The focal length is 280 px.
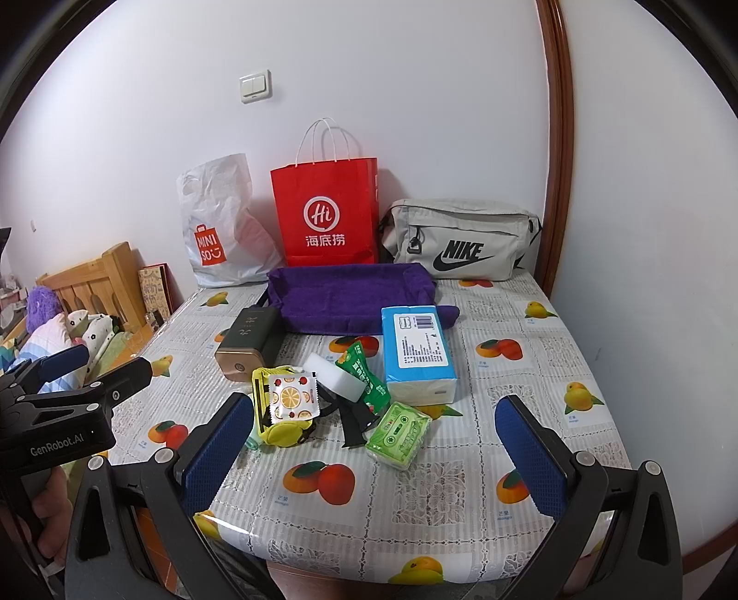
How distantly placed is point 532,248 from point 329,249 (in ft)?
1.93

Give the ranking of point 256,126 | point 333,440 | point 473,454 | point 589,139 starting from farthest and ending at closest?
point 256,126 → point 589,139 → point 333,440 → point 473,454

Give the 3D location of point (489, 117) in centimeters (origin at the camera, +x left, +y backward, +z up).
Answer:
(-29.1, -55.3, 50.3)

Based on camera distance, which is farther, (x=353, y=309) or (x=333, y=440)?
(x=353, y=309)

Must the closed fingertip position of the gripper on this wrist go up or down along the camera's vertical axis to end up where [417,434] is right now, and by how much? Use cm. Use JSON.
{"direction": "down", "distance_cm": 10.1}

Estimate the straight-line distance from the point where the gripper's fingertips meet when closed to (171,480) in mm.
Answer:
96

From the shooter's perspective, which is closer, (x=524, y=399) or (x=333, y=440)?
(x=333, y=440)

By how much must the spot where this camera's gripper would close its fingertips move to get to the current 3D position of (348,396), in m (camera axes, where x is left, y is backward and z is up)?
(0.035, -0.217, -0.067)

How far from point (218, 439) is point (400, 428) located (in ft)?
0.85

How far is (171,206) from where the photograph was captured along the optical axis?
713mm

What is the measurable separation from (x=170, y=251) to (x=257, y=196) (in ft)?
1.39

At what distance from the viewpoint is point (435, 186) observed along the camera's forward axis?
0.68 meters

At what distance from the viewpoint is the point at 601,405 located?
31.6 cm

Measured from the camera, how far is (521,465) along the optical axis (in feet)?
0.26

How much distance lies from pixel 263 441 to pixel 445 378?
238 mm

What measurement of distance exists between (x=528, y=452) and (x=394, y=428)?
249mm

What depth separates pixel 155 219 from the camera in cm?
73.6

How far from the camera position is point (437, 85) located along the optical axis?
1.711 ft

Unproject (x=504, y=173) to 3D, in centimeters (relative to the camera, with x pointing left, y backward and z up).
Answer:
(-34.4, -63.3, 37.5)

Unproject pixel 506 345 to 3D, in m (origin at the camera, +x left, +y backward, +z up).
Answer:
(-0.226, -0.450, -0.053)

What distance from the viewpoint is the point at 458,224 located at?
0.60 metres

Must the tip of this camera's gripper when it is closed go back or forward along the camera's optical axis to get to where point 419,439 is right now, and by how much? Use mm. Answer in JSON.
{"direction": "forward", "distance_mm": 172}

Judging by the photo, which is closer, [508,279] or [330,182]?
[330,182]

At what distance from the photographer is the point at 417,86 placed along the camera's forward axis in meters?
0.53

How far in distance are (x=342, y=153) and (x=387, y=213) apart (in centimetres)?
20.0

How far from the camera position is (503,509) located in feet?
0.76

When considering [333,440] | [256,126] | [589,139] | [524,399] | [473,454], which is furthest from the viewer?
[256,126]
